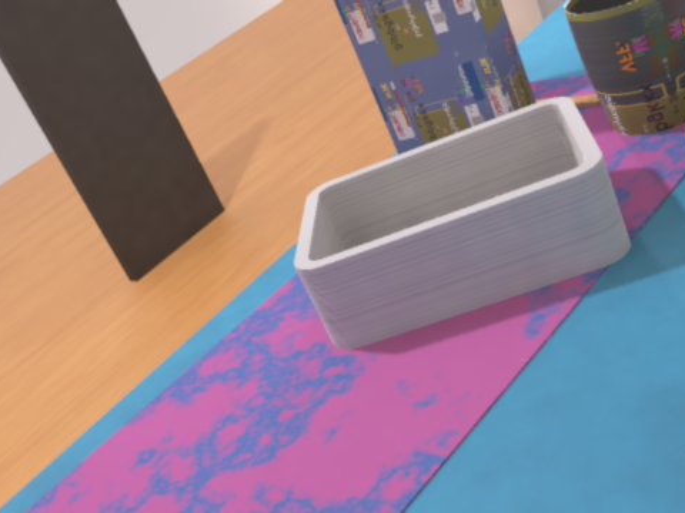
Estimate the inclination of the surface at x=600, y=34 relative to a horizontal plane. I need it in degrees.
89°
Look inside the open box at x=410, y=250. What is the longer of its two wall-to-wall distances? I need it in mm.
152 millimeters
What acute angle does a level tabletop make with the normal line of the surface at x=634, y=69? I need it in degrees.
4°
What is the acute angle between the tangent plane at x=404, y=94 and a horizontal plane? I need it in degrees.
90°
